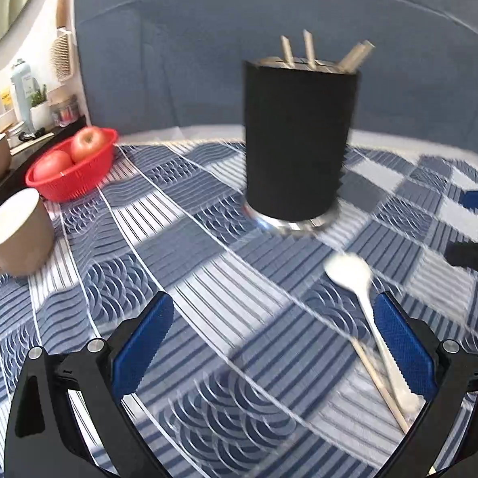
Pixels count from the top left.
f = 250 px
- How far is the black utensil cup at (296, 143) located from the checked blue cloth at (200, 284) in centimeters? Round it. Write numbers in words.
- Fourteen centimetres.
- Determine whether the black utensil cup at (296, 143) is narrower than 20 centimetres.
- Yes.
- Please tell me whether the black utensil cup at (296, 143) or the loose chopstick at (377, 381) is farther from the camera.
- The black utensil cup.
